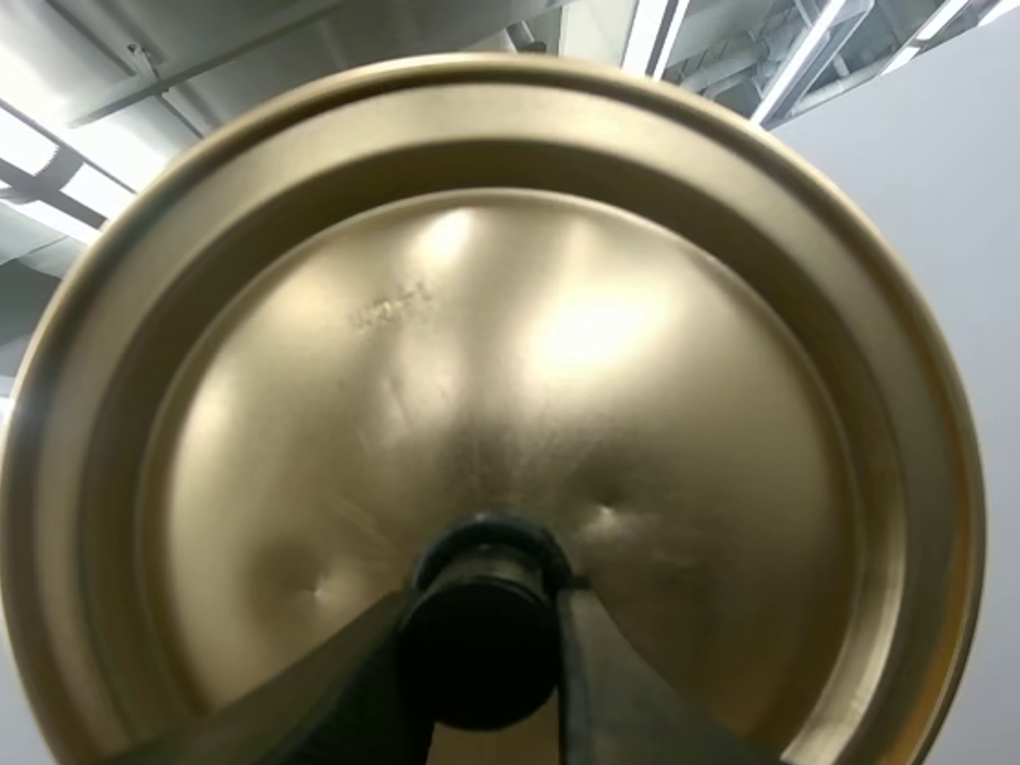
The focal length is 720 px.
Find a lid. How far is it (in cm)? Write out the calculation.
Location: (445, 289)
Edges: (19, 395), (975, 447)
Size in pixels = sqrt((975 - 19)**2 + (447 - 395)**2) = 957 px
Physical size ~ 19.2 cm
Depth = focal length * physical size / size in pixels = 720 * 19.2 / 957 = 14.4 cm
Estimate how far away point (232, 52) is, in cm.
195.9
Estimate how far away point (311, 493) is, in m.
0.15
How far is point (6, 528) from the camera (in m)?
0.14
